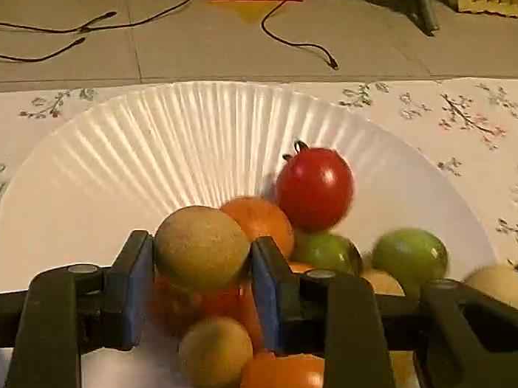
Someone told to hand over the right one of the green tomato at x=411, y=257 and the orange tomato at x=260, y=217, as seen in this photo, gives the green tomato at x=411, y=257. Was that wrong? No.
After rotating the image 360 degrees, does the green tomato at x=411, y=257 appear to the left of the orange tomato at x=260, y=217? No.
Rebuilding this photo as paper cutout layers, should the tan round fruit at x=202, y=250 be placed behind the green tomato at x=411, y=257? No.
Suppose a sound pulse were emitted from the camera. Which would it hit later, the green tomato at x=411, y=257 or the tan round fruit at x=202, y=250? The green tomato.
